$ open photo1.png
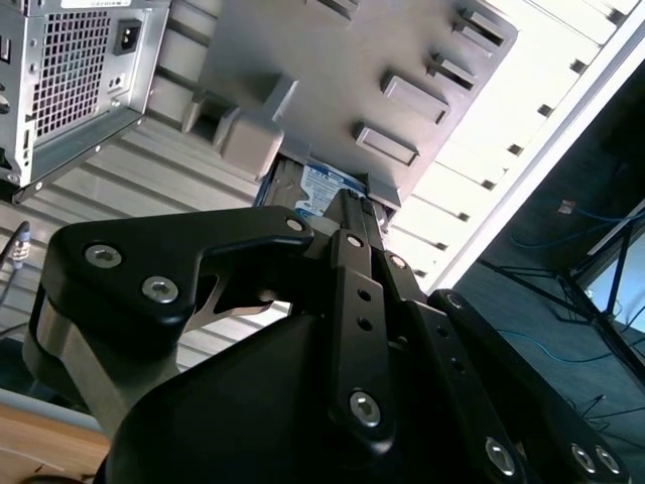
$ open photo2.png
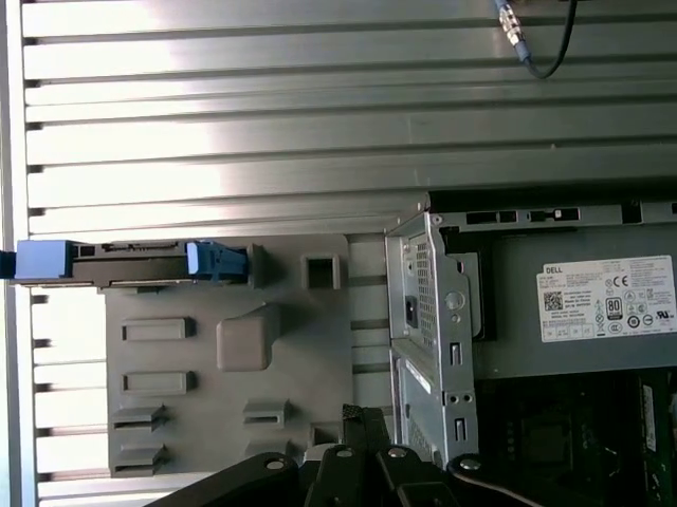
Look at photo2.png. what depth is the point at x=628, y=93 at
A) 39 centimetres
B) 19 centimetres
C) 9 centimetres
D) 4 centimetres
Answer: A
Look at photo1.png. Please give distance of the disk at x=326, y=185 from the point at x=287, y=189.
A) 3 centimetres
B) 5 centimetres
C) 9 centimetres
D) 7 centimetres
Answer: B
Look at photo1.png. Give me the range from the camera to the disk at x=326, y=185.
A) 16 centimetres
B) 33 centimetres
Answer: B
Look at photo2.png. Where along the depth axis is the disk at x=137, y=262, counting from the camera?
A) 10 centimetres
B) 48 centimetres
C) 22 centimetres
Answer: C
